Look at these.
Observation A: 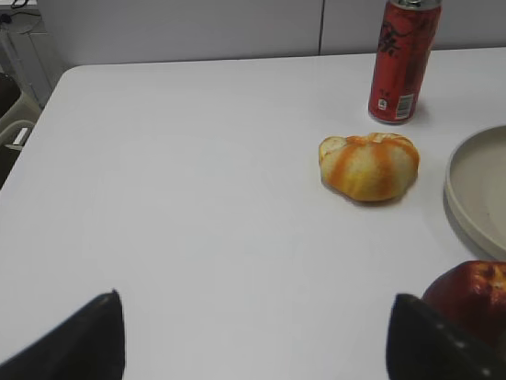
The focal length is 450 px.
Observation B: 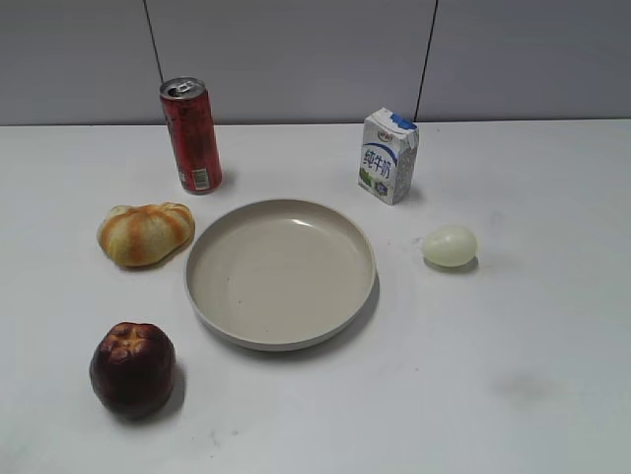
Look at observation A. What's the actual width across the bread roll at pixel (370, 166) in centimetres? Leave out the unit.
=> 10.0
